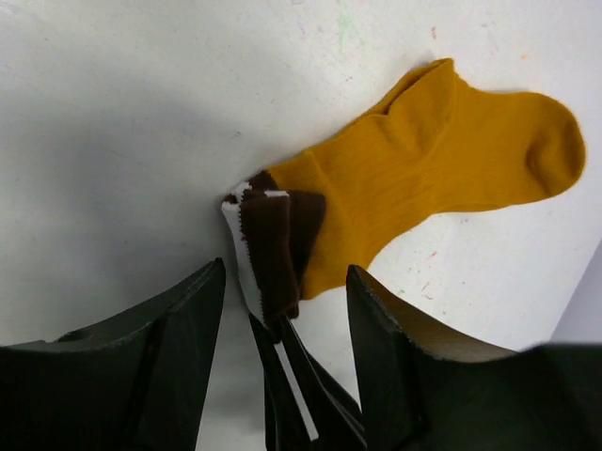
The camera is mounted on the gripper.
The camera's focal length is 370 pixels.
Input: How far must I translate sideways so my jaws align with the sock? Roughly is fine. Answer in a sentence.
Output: My estimate is 3 inches right.
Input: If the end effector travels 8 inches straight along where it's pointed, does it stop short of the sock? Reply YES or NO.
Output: NO
